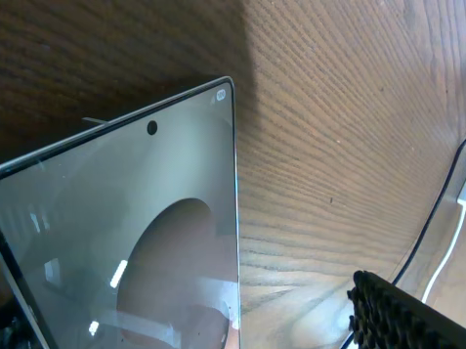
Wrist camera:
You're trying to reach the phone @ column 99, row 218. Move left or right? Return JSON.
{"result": "left"}
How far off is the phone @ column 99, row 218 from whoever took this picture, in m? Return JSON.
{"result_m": 0.076}
